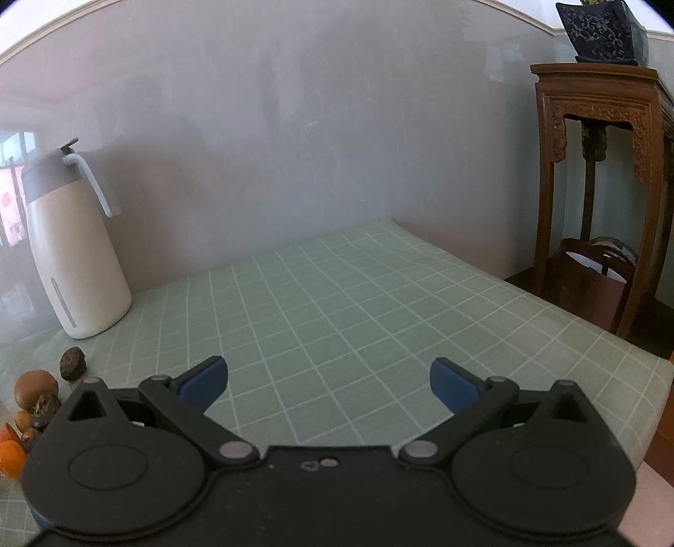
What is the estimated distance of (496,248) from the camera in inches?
29.09

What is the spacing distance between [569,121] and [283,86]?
864 millimetres

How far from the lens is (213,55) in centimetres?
36.9

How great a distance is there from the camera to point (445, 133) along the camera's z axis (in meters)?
0.564

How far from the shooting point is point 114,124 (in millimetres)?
354

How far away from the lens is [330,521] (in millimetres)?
39

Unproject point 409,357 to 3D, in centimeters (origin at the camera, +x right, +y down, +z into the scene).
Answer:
(6.3, 5.6, 24.2)

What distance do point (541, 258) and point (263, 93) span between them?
70.0cm

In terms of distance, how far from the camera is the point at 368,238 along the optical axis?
1.648ft

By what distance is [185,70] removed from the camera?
364 millimetres

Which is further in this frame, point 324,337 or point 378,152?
point 378,152

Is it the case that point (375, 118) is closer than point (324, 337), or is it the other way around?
point (324, 337)

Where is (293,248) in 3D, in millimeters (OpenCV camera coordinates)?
(-61, -65, 509)

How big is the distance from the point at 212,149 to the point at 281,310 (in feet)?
0.951

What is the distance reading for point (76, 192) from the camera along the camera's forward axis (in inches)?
11.70

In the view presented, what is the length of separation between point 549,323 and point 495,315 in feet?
0.181

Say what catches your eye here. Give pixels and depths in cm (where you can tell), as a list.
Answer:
- jug [74,253]: 30.5 cm
- carved wooden stand [595,90]

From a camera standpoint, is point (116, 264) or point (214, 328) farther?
point (116, 264)
